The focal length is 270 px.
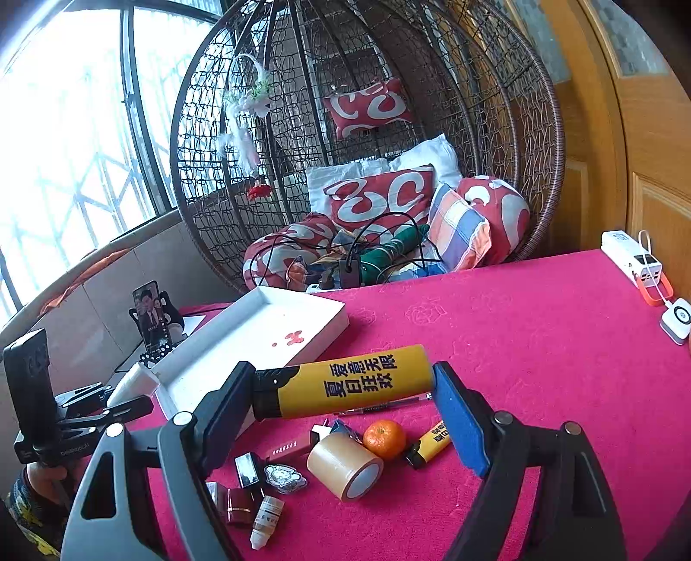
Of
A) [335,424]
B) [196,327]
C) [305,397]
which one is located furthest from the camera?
[196,327]

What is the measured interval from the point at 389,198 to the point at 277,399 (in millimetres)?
832

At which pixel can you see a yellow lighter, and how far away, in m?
[345, 382], 0.103 m

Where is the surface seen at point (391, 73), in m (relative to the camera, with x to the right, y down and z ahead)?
(0.173, -0.788, 0.707)

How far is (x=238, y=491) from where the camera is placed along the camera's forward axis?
0.191 metres

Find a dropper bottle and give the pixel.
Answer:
[265, 520]

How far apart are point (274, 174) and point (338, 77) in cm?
46.8

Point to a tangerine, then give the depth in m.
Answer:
(384, 438), 0.209 m

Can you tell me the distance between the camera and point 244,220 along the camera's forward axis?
797 millimetres

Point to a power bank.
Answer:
(632,259)

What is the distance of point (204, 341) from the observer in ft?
1.550

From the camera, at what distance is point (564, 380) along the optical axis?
0.202 metres

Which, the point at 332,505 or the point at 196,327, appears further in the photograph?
the point at 196,327

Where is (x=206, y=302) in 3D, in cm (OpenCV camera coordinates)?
(-47.0, 3.8, 82.5)

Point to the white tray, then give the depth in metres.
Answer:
[332,317], 0.383 metres

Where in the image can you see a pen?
[389, 404]

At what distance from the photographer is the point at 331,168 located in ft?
3.117

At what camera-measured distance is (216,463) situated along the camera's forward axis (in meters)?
0.061

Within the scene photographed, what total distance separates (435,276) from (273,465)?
39.9 centimetres

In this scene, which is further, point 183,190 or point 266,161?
point 266,161

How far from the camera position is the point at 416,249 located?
0.691 metres

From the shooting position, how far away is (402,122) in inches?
33.93

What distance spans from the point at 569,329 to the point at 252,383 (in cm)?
36.4
